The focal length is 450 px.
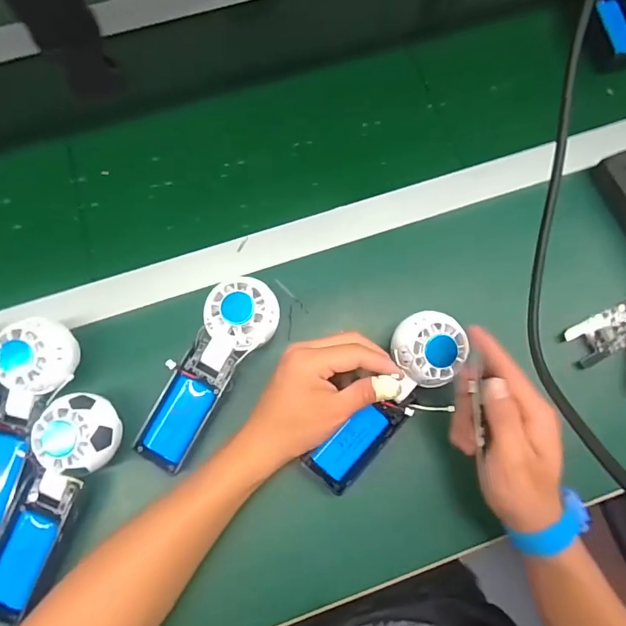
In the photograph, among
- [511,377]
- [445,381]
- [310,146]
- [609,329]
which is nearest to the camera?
[511,377]

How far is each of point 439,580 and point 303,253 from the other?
396 millimetres

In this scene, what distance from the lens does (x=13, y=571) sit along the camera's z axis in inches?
13.51

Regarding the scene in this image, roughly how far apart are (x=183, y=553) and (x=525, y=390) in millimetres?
276

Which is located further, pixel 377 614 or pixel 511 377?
pixel 377 614

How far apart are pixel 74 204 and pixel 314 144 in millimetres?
262

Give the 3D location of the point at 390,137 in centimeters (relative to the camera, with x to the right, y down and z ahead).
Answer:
(8.6, -19.3, 48.9)

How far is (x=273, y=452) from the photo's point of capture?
335mm

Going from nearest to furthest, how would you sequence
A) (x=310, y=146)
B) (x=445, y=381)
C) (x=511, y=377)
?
(x=511, y=377), (x=445, y=381), (x=310, y=146)

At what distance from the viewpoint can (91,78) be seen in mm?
223

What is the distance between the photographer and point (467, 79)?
515 mm

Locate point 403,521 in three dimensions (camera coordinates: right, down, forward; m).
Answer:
(0.085, 0.196, 0.420)

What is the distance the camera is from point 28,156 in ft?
1.584

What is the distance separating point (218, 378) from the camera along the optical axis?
37.6 centimetres

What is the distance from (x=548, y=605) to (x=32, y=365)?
45.4cm

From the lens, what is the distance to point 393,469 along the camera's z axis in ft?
1.402

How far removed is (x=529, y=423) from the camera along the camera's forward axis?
318mm

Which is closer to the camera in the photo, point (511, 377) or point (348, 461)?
point (511, 377)

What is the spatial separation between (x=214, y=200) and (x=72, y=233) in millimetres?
149

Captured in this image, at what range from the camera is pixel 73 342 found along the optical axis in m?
0.381

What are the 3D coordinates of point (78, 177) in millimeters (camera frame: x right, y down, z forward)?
(-248, -144, 471)

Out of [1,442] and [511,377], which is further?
[1,442]

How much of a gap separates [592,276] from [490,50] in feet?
0.983
